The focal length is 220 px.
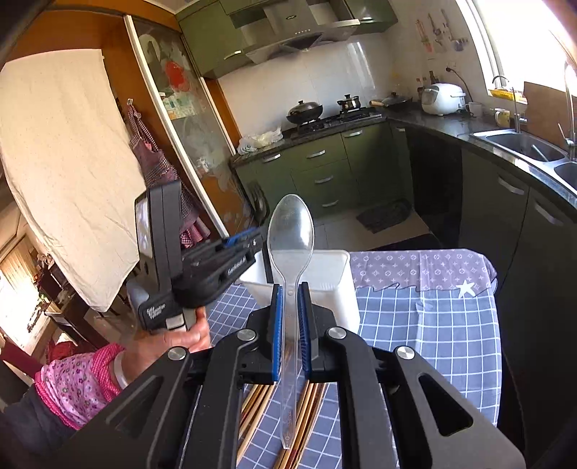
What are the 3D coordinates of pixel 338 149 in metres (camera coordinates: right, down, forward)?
(0.395, -0.671, 1.567)

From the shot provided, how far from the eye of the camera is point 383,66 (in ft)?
4.989

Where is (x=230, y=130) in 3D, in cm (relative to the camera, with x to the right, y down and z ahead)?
(-51.7, -98.6, 182.9)

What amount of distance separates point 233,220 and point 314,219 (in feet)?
2.447

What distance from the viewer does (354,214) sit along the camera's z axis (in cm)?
190.8

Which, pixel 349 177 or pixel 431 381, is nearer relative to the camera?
pixel 431 381

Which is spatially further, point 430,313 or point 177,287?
point 430,313

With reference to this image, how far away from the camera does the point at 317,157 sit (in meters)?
1.617

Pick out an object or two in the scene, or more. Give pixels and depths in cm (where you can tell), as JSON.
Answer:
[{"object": "clear plastic spoon", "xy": [290, 231]}, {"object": "table", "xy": [433, 325], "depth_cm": 27.6}, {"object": "white container", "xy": [332, 285]}]

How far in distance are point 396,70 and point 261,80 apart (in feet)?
4.324

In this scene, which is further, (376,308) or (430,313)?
(376,308)

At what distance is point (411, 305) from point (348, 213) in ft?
5.385

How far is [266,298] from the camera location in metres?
0.294

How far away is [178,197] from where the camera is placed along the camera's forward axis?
0.158 metres

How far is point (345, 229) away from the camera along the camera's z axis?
1812 millimetres

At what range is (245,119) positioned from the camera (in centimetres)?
193.6

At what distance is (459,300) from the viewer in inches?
11.12

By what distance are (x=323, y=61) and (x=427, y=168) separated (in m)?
1.429
